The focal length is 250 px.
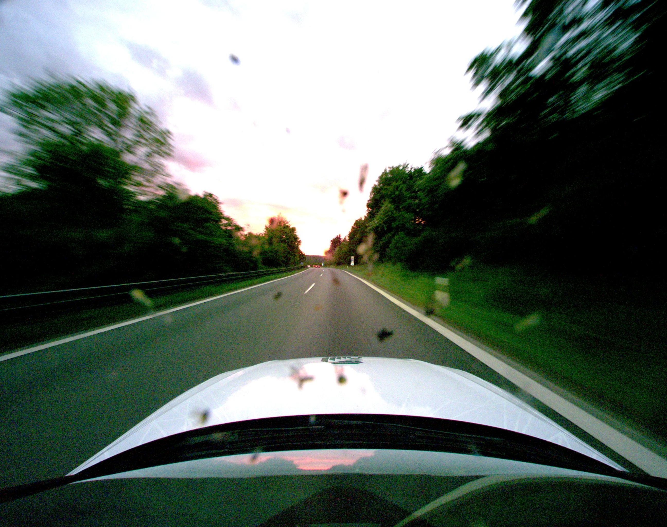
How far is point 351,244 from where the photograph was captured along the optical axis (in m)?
76.1

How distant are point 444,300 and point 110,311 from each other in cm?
1035

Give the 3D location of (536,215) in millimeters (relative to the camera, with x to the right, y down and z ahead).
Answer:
(5409, -1258, 6802)

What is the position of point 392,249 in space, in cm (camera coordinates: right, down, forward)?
(643, -144, 2958)

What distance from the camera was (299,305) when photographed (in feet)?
29.9

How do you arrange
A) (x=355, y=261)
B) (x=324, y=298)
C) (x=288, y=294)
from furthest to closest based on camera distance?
(x=355, y=261), (x=288, y=294), (x=324, y=298)

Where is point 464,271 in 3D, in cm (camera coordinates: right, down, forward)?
(604, 43, 1194)

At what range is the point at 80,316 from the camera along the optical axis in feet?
20.4

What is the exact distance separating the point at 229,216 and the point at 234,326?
2708cm

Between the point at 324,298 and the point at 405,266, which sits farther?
the point at 405,266

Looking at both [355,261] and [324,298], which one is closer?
[324,298]

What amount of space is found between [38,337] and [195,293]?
607 centimetres

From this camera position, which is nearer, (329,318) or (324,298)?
(329,318)

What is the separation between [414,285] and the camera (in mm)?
11224

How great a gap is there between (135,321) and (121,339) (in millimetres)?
2025

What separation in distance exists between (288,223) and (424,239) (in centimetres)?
5822

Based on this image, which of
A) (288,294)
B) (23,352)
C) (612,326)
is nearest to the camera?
(612,326)

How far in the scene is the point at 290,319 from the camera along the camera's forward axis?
676 centimetres

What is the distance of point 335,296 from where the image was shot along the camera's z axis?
11.9m

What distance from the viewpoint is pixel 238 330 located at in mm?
5783

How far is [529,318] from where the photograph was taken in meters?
5.41

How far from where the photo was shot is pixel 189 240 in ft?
56.5

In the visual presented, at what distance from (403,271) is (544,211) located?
12.3 meters
